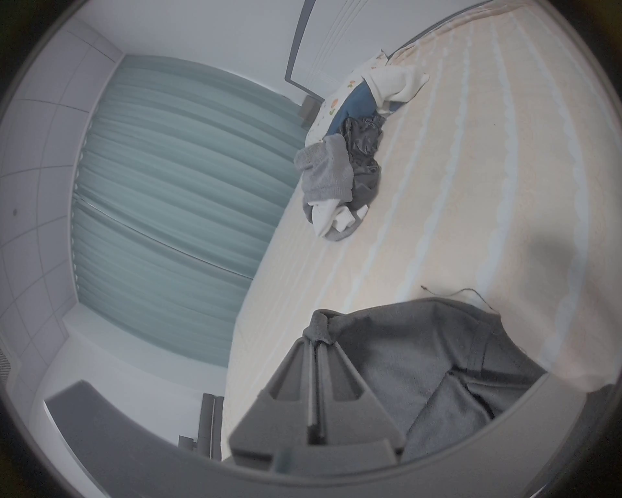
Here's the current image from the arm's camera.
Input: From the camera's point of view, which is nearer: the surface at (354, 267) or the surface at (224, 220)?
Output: The surface at (354, 267)
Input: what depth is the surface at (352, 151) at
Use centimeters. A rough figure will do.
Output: ~35 centimeters
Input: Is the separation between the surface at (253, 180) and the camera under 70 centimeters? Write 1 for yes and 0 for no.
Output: 0
